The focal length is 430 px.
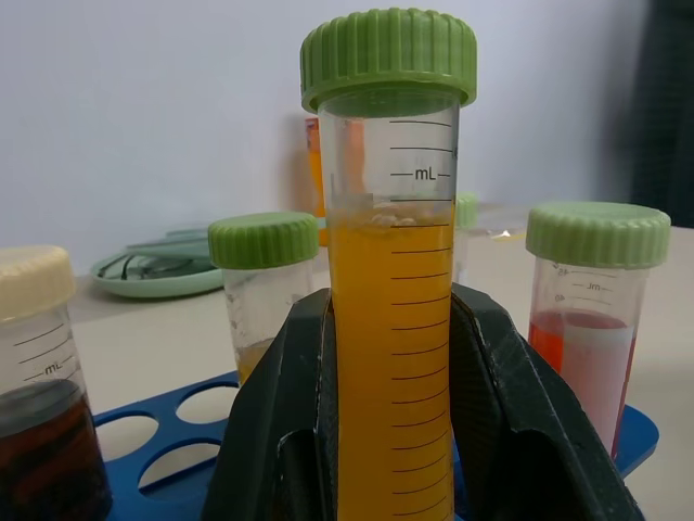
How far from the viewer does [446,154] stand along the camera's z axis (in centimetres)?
8.0

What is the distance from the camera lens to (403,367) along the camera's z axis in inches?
3.22

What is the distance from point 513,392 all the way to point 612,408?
87 mm

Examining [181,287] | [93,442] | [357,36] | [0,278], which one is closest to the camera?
[357,36]

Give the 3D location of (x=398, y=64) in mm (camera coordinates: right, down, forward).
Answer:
(8, -32, 69)

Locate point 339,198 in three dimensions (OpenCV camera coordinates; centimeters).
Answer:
(-0.1, -1.2, 8.1)

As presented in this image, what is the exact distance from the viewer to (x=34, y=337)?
0.105m

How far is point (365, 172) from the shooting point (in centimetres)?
7.7

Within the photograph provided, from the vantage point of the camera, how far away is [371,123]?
7.4 centimetres

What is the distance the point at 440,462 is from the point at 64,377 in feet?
0.329

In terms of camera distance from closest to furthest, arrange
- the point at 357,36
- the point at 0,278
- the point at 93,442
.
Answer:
the point at 357,36 < the point at 0,278 < the point at 93,442

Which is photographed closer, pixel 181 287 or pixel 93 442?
pixel 93 442

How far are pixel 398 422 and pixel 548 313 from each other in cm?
6.3

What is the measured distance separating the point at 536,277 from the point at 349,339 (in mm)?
69

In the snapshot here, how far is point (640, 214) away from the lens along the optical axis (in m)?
0.115

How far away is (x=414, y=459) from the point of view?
0.283ft

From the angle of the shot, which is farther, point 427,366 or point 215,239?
point 215,239

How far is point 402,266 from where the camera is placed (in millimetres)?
78

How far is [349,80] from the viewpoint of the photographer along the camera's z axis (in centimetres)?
7.1

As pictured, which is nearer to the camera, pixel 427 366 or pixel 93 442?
pixel 427 366

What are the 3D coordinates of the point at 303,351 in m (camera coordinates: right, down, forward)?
(-0.007, 0.015, 0.070)

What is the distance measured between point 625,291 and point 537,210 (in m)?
0.032

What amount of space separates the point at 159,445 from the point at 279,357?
108 mm
